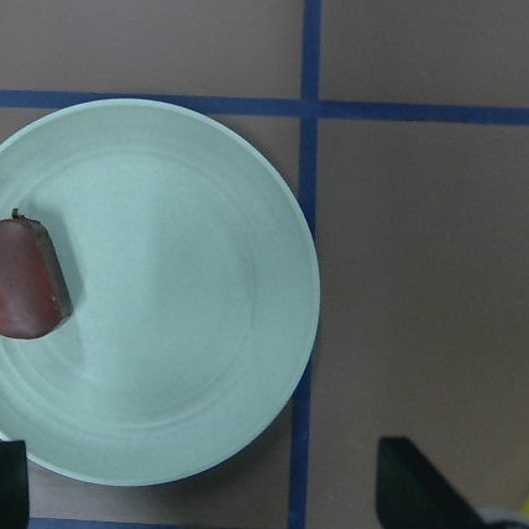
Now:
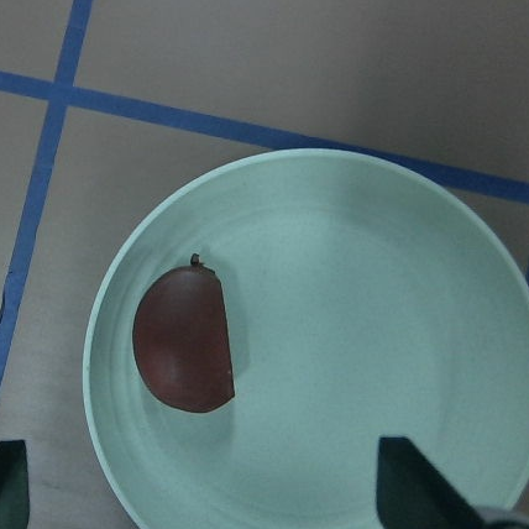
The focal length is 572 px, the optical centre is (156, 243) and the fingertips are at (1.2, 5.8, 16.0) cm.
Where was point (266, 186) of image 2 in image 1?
[68, 140]
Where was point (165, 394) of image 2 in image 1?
[4, 329]
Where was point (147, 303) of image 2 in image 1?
out of view
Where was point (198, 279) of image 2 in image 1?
[17, 228]
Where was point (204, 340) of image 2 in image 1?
[26, 277]
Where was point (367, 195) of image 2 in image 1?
[155, 134]
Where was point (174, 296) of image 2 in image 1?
out of view
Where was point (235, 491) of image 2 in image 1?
[94, 403]
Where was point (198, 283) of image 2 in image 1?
[17, 232]
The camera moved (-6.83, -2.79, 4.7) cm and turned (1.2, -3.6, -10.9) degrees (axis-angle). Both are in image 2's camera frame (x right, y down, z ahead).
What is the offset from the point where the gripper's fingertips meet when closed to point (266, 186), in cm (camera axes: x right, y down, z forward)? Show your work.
Match in image 1: (68, 140)
Lens distortion: small
With the camera's turn undone = (68, 140) rotated by (-1.2, 3.6, 10.9) degrees = (124, 142)
Disparity in x = 124 − 266 = -142 px
Pixels from centre = 124 − 156 = -32 px
Depth = (focal length × move right − pixels from centre × move ahead) / disparity = (572 × (-6.83) − (-32) × 4.7) / (-142) = (-3906.76 − (-150.4)) / (-142) = -3756.36 / (-142) = 26.5 cm
Right of the camera = (x − centre x) × depth / focal length = (266 − 156) × 26.5 / 572 = 5.1 cm
Down from the camera = (y − centre y) × depth / focal length = (186 − 243) × 26.5 / 572 = -2.6 cm
From the fingertips = (right, down, depth) − fingertips = (5.1, -2.6, 26.5) − (1.2, 5.8, 16.0) = (3.9, -8.4, 10.5) cm
Is that point where the fingertips would close? no
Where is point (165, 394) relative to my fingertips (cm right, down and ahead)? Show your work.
Match in image 1: (4, 329)
Lens distortion: small
With the camera's turn undone = (4, 329) rotated by (-1.2, 3.6, 10.9) degrees = (27, 313)
Disparity in x = 27 − 165 = -138 px
Pixels from centre = 27 − 156 = -129 px
Depth = (focal length × move right − pixels from centre × move ahead) / disparity = (572 × (-6.83) − (-129) × 4.7) / (-138) = (-3906.76 − (-606.3)) / (-138) = -3300.46 / (-138) = 23.9 cm
Right of the camera = (x − centre x) × depth / focal length = (165 − 156) × 23.9 / 572 = 0.4 cm
Down from the camera = (y − centre y) × depth / focal length = (394 − 243) × 23.9 / 572 = 6.3 cm
From the fingertips = (right, down, depth) − fingertips = (0.4, 6.3, 23.9) − (1.2, 5.8, 16.0) = (-0.8, 0.5, 7.9) cm
Is that point where the fingertips would close? no
